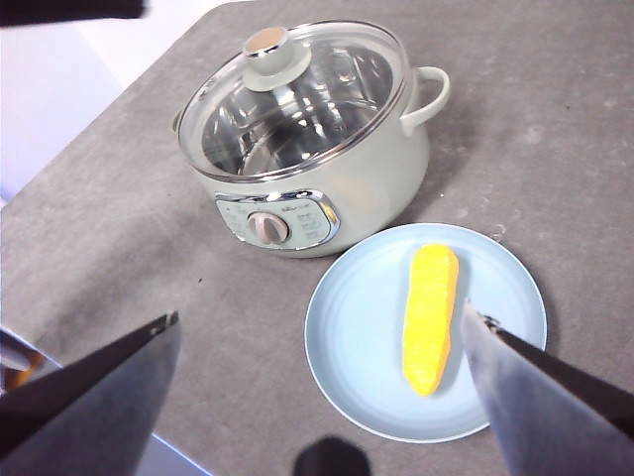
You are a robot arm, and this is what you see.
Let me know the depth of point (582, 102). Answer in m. approx. 0.49 metres
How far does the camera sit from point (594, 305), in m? approx. 0.36 metres
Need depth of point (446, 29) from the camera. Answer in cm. approx. 67 centimetres
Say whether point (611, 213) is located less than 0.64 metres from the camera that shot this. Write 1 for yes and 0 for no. 1
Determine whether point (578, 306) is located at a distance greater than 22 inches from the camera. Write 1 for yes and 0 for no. 0
